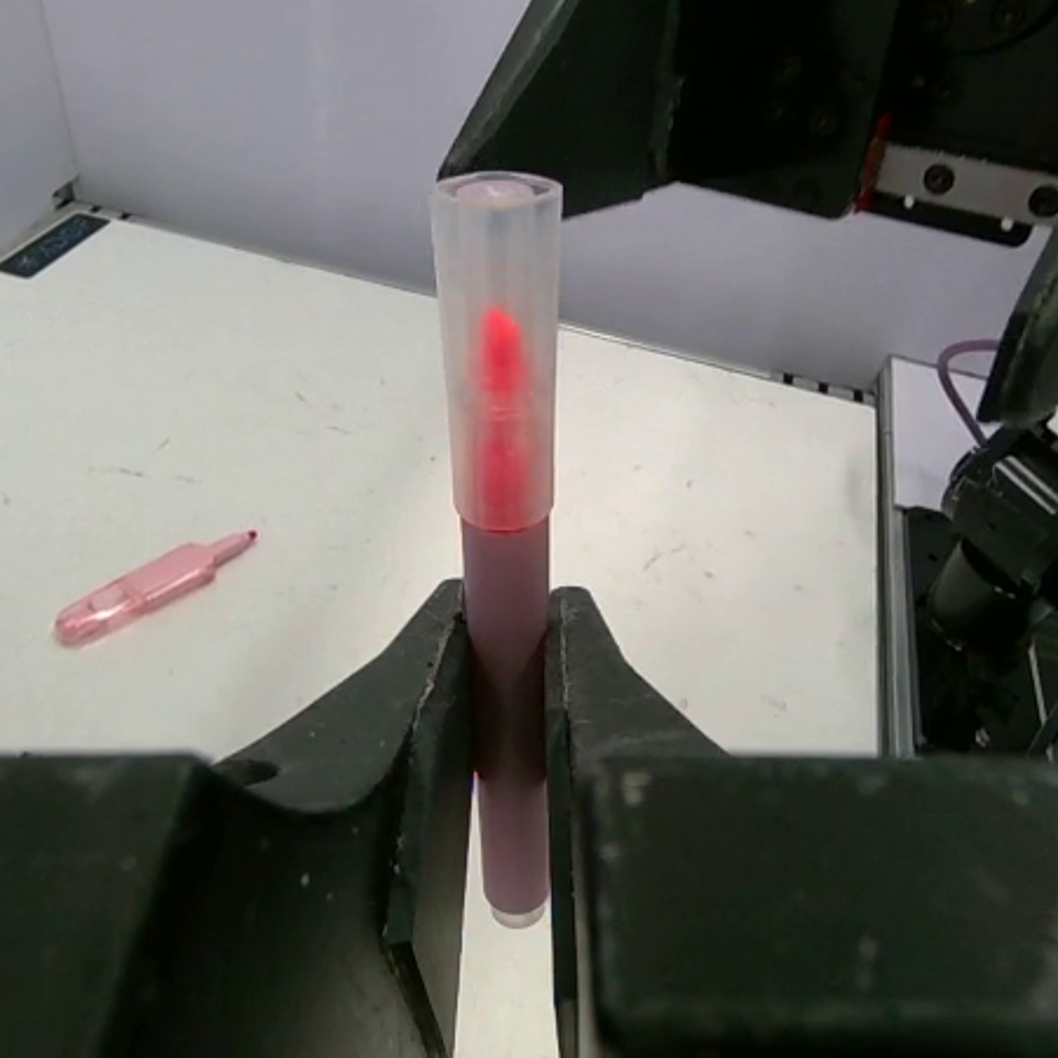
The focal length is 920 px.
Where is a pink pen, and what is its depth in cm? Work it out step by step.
Location: (184, 566)
Opposite edges: (58, 633), (257, 533)
Span in the image = sqrt((257 - 58)^2 + (633 - 533)^2) = 223 px
True span: about 11.7 cm
Depth = focal length * true span / span in the image = 920 * 11.7 / 223 = 48.3 cm
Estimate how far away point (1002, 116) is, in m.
0.174
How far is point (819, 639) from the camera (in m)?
0.544
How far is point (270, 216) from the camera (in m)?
0.815
